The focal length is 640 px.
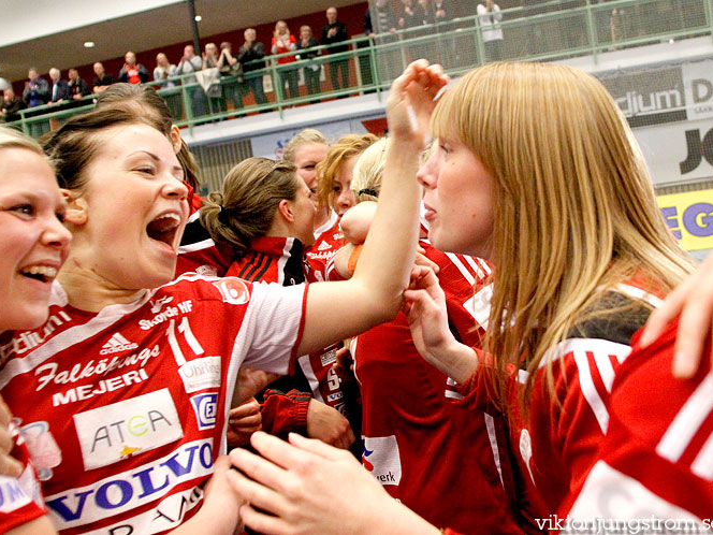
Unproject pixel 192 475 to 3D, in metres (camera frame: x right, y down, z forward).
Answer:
(-0.34, 0.43, 1.33)

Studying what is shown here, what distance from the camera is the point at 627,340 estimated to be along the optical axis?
95cm

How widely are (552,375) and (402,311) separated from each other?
72cm

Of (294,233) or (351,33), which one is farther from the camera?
(351,33)

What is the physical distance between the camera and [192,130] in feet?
41.8

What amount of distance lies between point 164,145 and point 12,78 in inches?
873

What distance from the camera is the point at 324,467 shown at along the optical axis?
0.96 meters

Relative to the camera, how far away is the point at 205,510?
124cm

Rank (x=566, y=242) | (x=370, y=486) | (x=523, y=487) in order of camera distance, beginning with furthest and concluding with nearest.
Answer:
(x=523, y=487) → (x=566, y=242) → (x=370, y=486)

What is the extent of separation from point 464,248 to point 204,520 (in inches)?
30.4

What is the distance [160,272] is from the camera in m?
1.45

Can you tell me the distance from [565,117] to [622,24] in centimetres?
918

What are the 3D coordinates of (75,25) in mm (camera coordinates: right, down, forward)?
(-7302, -6296, 16663)

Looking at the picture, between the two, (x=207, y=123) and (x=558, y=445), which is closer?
(x=558, y=445)

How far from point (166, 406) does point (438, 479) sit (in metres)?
0.82

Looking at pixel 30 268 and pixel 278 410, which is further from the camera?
pixel 278 410

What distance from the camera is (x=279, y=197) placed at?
2843mm

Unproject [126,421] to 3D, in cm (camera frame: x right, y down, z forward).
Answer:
(-47, 31, 131)

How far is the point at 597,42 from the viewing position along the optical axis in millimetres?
9051

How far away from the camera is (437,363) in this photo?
1680mm

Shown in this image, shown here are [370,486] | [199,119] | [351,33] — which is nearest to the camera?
[370,486]

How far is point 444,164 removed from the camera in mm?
1391

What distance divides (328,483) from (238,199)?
2046mm
